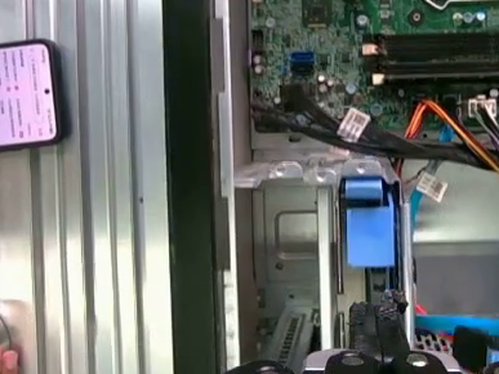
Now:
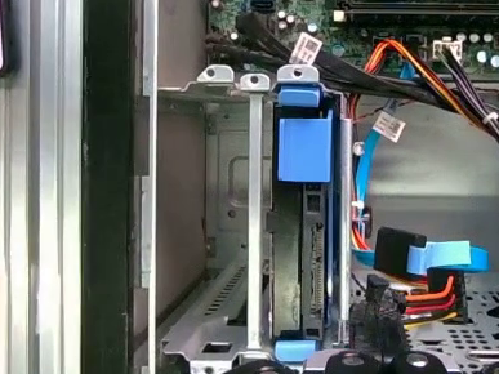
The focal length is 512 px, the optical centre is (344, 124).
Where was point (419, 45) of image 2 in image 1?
[455, 103]
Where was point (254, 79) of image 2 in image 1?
[321, 174]
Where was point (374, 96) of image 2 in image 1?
[417, 159]
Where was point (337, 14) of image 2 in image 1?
[376, 78]
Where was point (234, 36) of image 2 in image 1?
[277, 101]
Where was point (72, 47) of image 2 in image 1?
[120, 111]
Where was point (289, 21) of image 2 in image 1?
[329, 84]
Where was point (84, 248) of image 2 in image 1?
[175, 340]
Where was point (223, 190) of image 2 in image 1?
[270, 243]
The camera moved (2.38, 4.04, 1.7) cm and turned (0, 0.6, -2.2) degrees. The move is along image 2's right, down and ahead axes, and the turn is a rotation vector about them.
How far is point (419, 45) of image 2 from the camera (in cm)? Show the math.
Same point in image 1: (455, 103)
Lens distortion: small
Without the rotation = (455, 103) rotated by (0, -0.6, 2.2) degrees = (450, 107)
Shift in y = 107 − 45 = 62 px
Pixels from centre = 107 − 124 = -17 px
Depth = (focal length × move down − pixels from centre × move ahead) ÷ shift = (512 × 4.04 − (-17) × 1.7) ÷ 62 = (2068.48 − (-28.9)) ÷ 62 = 2097.38 ÷ 62 = 33.8 cm
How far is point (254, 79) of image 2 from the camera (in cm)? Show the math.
Same point in image 1: (321, 174)
Lens distortion: small
Without the rotation = (321, 174) rotated by (0, -0.6, 2.2) degrees = (314, 173)
Shift in y = 173 − 79 = 94 px
Pixels from centre = 173 − 124 = 49 px
Depth = (focal length × move down − pixels from centre × move ahead) ÷ shift = (512 × 4.04 − 49 × 1.7) ÷ 94 = (2068.48 − 83.3) ÷ 94 = 1985.18 ÷ 94 = 21.1 cm
